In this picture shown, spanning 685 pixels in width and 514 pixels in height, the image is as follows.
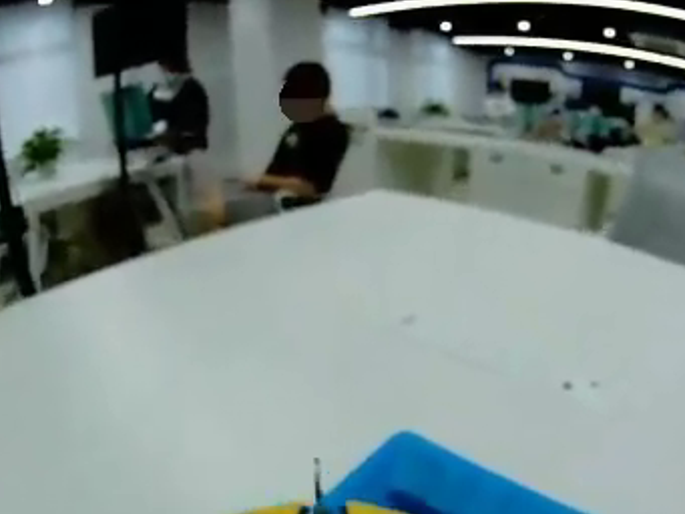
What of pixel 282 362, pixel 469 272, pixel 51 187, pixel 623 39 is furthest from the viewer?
pixel 623 39

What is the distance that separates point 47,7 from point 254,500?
449.6cm

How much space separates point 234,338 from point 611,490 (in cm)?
40.5

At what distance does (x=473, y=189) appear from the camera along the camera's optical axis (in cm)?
247.4

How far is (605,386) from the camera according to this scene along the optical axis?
359 millimetres

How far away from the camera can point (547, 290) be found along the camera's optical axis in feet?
1.85

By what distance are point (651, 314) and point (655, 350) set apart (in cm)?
10.5

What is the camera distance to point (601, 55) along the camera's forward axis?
3.86 metres

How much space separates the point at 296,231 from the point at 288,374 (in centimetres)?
44.6

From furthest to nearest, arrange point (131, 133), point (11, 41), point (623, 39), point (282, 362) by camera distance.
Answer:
1. point (623, 39)
2. point (11, 41)
3. point (131, 133)
4. point (282, 362)

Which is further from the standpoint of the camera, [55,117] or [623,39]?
[623,39]

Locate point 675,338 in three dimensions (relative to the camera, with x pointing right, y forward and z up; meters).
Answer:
(0.443, 0.429, -0.094)

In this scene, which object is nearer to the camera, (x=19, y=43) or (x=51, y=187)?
(x=51, y=187)

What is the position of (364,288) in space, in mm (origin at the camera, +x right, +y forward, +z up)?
(30, 577, -42)

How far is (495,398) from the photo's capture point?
356mm

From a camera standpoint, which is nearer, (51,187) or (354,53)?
(51,187)

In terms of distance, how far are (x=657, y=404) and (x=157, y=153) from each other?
225.1 cm

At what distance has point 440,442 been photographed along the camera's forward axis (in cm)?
31.0

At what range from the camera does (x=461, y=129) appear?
3796 mm

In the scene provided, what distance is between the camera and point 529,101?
409.8 centimetres

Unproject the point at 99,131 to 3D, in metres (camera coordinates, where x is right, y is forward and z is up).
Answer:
(-2.259, 3.436, 1.236)

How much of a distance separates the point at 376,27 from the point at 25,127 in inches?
156.84

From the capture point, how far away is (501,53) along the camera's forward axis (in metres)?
4.82
